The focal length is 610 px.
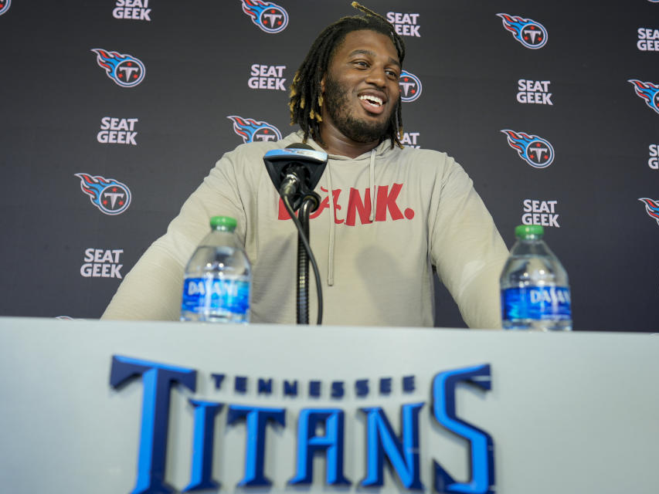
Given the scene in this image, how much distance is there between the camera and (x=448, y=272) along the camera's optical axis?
1236mm

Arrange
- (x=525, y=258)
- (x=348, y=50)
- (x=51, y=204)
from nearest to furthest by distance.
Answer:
(x=525, y=258) < (x=348, y=50) < (x=51, y=204)

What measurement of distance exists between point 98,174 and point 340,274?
1.63m

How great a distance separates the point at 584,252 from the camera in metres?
2.67

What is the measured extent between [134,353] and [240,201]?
838 millimetres

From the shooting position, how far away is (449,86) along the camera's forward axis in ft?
9.25

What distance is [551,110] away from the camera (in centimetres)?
283

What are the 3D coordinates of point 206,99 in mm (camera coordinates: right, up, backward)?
(-549, 658, -2729)

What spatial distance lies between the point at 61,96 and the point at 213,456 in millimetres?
2528

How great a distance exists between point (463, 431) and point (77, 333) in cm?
37

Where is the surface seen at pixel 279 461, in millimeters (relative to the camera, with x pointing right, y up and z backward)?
(-45, -194, -550)

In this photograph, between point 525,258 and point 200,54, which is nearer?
point 525,258

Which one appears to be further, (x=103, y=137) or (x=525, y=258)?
(x=103, y=137)

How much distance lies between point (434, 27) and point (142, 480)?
9.02 ft

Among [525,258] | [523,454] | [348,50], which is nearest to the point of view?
[523,454]

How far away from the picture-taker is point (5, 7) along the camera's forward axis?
9.03 ft

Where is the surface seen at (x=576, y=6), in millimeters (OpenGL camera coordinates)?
(1210, 1178, -2956)

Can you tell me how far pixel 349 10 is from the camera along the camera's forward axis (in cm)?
284

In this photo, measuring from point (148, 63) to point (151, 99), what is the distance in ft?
0.59

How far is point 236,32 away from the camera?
2814mm

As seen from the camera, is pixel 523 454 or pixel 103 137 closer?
pixel 523 454

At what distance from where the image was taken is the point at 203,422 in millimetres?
547

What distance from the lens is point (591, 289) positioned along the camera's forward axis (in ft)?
8.63
